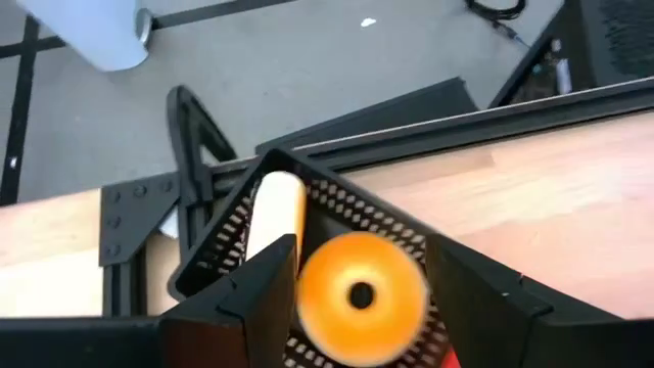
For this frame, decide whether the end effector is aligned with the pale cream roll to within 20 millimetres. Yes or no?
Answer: no
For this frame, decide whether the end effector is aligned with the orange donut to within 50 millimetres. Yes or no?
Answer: no
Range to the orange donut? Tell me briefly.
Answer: Looks like 199 millimetres.
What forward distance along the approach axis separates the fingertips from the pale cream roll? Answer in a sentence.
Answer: That'd be 60 millimetres.
